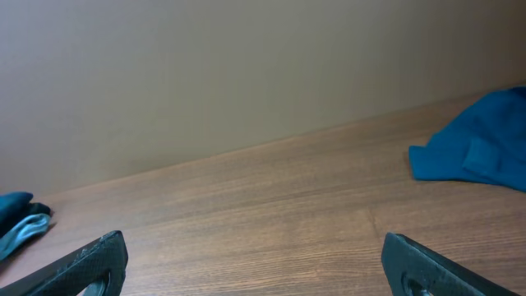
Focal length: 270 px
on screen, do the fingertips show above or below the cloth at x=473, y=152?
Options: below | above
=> below
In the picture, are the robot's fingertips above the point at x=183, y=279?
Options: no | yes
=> yes
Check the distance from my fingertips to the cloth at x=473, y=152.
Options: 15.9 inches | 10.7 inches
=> 15.9 inches
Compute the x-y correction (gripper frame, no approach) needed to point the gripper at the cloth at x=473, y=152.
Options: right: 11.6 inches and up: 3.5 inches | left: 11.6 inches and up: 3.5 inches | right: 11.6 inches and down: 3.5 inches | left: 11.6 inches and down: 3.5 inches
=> right: 11.6 inches and down: 3.5 inches
